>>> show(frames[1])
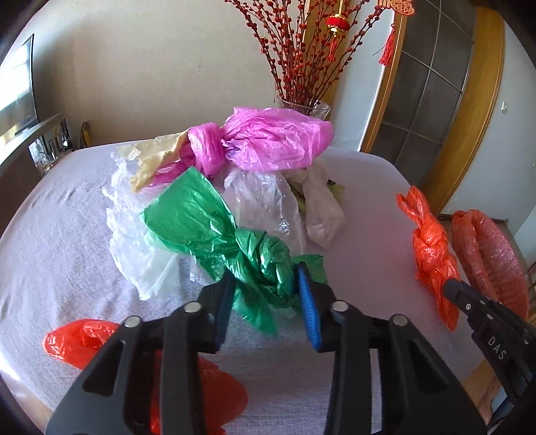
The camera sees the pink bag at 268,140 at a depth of fourteen centimetres.
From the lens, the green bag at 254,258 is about eleven centimetres away.
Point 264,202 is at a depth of fifteen centimetres.
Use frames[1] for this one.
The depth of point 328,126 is fourteen centimetres.
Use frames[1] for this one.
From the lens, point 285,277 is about eleven centimetres away.
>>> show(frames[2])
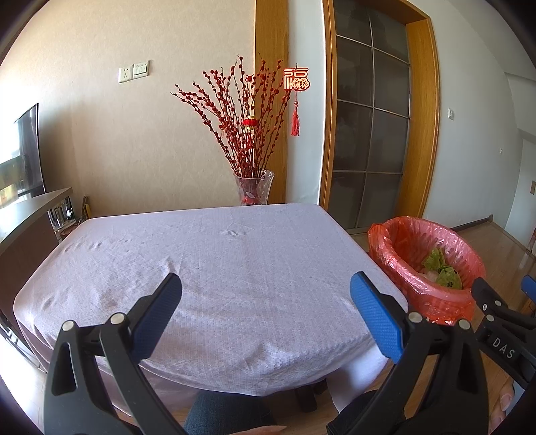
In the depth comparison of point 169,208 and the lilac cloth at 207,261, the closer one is the lilac cloth at 207,261.
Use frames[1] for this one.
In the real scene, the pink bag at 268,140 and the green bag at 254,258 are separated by eight centimetres, point to point.
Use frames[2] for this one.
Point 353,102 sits one hundred seventeen centimetres from the camera.
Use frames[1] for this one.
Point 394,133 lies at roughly one hundred ten centimetres from the camera.
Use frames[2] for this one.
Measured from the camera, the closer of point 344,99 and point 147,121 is point 147,121.
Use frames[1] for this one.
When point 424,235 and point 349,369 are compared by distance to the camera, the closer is point 349,369.
